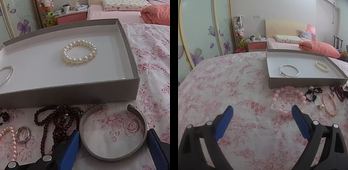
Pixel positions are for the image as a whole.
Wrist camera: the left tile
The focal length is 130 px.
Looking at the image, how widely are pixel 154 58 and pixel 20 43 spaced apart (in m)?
0.323

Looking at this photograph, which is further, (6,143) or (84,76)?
(84,76)

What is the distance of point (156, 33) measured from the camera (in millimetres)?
261

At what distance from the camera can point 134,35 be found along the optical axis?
0.845ft

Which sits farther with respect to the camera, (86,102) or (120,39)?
(120,39)

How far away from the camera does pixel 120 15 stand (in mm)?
1266

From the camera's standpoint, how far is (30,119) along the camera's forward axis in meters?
0.148

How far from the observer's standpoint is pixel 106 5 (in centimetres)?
143.2

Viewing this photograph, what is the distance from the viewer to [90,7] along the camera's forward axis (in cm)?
165.7

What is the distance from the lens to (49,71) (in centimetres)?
20.7

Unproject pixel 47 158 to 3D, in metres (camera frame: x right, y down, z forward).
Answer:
(-0.028, 0.048, 0.076)

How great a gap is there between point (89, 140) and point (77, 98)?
0.150ft

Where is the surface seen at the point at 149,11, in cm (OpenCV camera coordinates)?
(54.9, -71.2, 96.8)

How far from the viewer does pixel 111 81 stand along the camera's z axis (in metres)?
0.118

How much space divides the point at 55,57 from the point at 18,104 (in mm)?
113

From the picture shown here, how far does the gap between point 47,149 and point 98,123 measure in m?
0.062

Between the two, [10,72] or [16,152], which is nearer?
[16,152]
